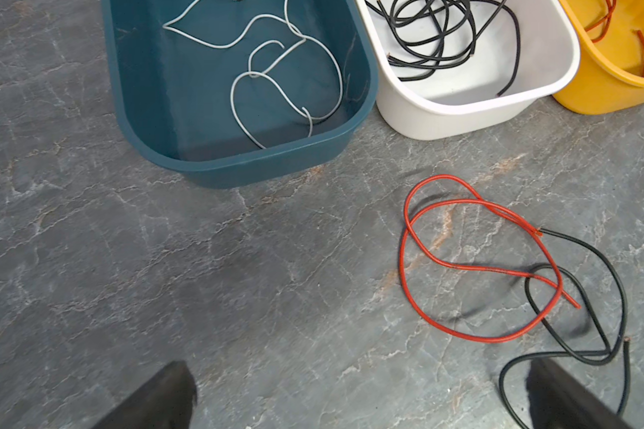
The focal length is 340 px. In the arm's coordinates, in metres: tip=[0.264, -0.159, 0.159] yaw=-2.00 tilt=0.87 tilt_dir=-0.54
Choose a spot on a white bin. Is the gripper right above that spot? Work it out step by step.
White bin: at (419, 110)
Where the gripper would land: (322, 359)
Offset right in the picture ≈ 0.060 m
Offset up in the picture ≈ 0.151 m
Picture right, in the arm's axes = (cos(yaw), sin(yaw)) = (cos(-2.00), sin(-2.00)) = (-0.416, -0.909)
Picture up, in the arm's axes = (-sin(yaw), cos(yaw)) = (0.909, -0.416)
Move = offset right × picture right + offset up × picture up = 0.060 × (-0.416, -0.909) + 0.151 × (0.909, -0.416) = (0.112, -0.117) m
Goal = tip + move = (0.264, -0.159) + (0.112, -0.117) = (0.376, -0.276) m
Length of the move = √(0.112² + (-0.117)²) = 0.162 m
Lined up (within 0.02 m)? 0.162 ≥ 0.02, so no
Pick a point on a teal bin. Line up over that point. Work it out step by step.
Teal bin: at (172, 78)
Where the gripper would land: (322, 359)
Offset right in the picture ≈ -0.129 m
Offset up in the picture ≈ 0.197 m
Picture right, in the arm's axes = (cos(yaw), sin(yaw)) = (cos(-2.00), sin(-2.00)) = (-0.416, -0.909)
Picture up, in the arm's axes = (-sin(yaw), cos(yaw)) = (0.909, -0.416)
Move = offset right × picture right + offset up × picture up = -0.129 × (-0.416, -0.909) + 0.197 × (0.909, -0.416) = (0.233, 0.035) m
Goal = tip + move = (0.264, -0.159) + (0.233, 0.035) = (0.497, -0.124) m
Length of the move = √(0.233² + 0.035²) = 0.236 m
Already lined up (within 0.02 m)? 0.236 ≥ 0.02, so no
